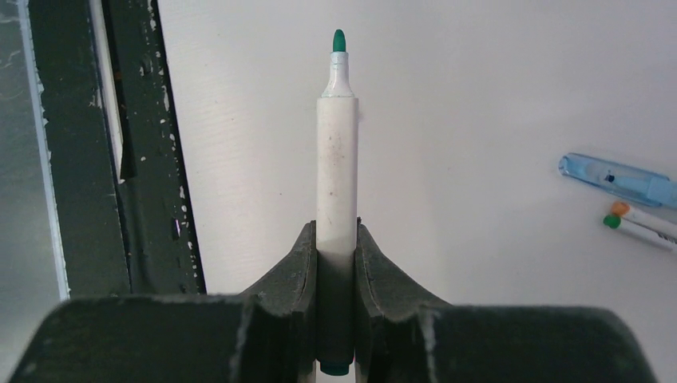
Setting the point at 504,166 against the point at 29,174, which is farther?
the point at 29,174

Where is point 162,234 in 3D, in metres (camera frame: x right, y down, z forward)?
(-0.161, 0.038, 0.307)

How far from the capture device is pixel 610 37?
296 millimetres

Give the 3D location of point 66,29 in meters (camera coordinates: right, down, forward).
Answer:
(-0.262, -0.155, 0.325)

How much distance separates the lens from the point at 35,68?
32.4 cm

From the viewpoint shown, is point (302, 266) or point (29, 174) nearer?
point (302, 266)

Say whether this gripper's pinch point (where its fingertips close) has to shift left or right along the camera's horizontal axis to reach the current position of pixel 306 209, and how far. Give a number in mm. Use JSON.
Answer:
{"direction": "left", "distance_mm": 29}

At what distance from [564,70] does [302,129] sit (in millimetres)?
234

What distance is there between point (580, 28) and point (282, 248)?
32.5 centimetres

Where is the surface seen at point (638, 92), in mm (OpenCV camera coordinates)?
(254, -84, 292)

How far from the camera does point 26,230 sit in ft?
1.027

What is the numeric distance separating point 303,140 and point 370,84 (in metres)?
0.077

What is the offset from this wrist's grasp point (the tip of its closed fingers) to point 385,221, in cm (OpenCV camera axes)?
(3.9, 0.9, 14.8)

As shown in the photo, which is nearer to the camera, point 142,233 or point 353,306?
point 353,306

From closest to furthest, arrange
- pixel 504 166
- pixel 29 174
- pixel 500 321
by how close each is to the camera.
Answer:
pixel 500 321, pixel 504 166, pixel 29 174

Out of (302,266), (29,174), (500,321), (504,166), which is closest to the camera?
(500,321)

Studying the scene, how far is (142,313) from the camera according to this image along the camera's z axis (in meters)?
0.033

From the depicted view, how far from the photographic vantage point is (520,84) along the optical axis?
0.298m

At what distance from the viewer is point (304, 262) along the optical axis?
0.099 meters

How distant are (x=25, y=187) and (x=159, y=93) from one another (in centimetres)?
15.1

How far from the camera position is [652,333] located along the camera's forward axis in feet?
0.913

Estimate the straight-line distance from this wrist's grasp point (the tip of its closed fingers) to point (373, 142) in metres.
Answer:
0.167

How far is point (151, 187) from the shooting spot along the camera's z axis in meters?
0.311

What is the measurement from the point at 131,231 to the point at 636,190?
43.3 cm

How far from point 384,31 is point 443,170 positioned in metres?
0.136

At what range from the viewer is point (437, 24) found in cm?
30.6

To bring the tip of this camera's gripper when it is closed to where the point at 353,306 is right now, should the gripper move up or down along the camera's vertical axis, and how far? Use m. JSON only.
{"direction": "down", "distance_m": 0.019}
